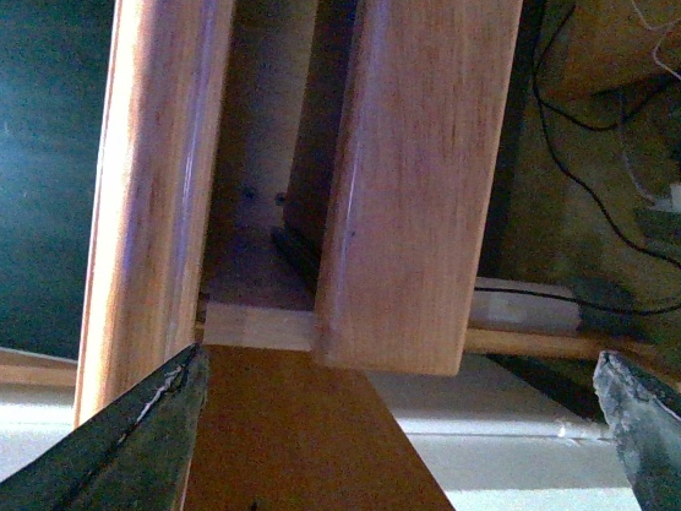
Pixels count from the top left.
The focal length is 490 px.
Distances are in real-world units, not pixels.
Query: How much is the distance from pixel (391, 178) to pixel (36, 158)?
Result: around 35.4 centimeters
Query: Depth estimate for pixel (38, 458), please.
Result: around 6.8 centimeters
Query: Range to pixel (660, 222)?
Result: around 78.3 centimeters
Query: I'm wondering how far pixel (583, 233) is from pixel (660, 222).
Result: around 18.2 centimeters
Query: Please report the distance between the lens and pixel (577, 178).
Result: around 100.2 centimeters
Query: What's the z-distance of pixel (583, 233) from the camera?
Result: around 96.0 centimeters
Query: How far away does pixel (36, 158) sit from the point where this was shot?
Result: around 38.2 centimeters
